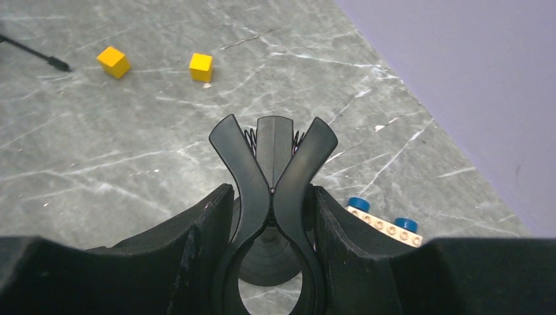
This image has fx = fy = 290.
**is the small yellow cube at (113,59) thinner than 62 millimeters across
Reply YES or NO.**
YES.

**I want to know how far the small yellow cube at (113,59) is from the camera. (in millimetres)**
361

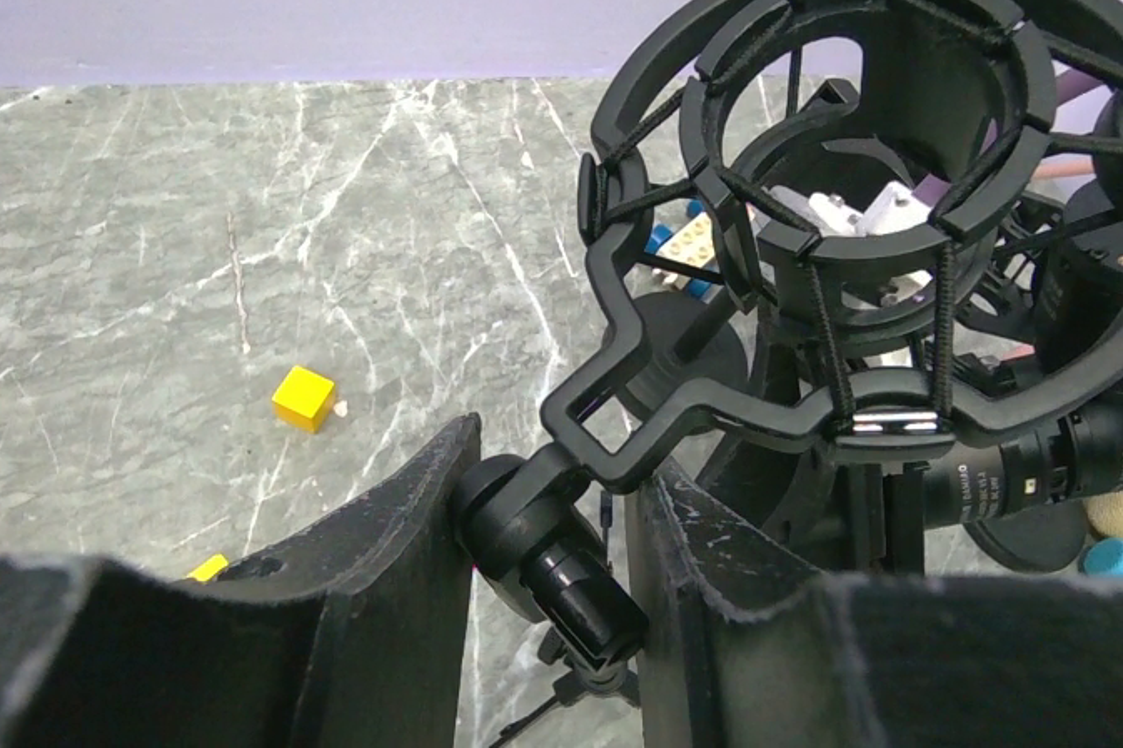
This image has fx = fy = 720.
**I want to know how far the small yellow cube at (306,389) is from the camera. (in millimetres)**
412

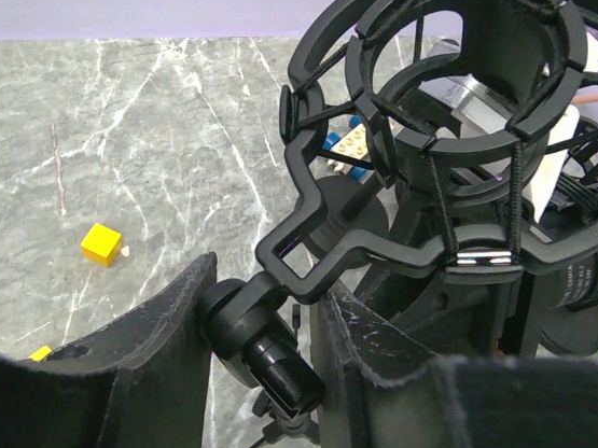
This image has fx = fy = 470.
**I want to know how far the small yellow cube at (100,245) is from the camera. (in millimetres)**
407

